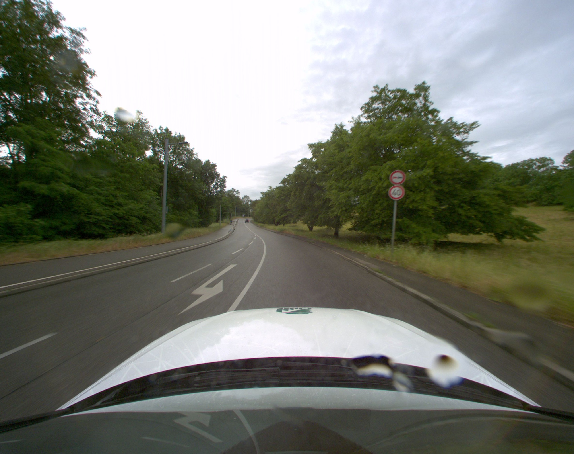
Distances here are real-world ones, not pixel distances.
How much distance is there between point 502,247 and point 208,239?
23.2 meters

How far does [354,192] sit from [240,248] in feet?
28.9

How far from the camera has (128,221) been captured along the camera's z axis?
15.4 meters

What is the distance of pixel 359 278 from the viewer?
6224mm

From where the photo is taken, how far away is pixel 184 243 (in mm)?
16978

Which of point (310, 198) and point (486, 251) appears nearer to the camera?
point (486, 251)

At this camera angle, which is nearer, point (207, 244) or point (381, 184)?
point (381, 184)

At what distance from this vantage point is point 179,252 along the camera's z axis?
12814 mm

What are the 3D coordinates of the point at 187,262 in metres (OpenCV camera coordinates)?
(-4.68, 1.61, 9.69)

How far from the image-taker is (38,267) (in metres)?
7.46

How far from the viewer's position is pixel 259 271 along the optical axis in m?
7.36

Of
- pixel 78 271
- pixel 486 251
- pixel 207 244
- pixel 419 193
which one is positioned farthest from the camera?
pixel 207 244

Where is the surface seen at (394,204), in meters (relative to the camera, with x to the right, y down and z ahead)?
(5.89, -1.18, 12.24)

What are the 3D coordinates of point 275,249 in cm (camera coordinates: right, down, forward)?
(-99, 153, 1390)

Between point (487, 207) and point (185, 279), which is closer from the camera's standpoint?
point (185, 279)

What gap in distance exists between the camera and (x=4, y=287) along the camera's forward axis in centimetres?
543

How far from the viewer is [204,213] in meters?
45.6

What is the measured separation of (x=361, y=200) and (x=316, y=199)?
32.4 ft

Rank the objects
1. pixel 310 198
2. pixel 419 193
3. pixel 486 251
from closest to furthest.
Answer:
pixel 419 193 → pixel 486 251 → pixel 310 198

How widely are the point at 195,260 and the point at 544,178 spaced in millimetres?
87077

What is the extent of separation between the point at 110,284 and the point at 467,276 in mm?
9140

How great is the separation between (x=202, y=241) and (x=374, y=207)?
1479 centimetres

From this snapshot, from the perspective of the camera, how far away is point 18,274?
21.4 ft
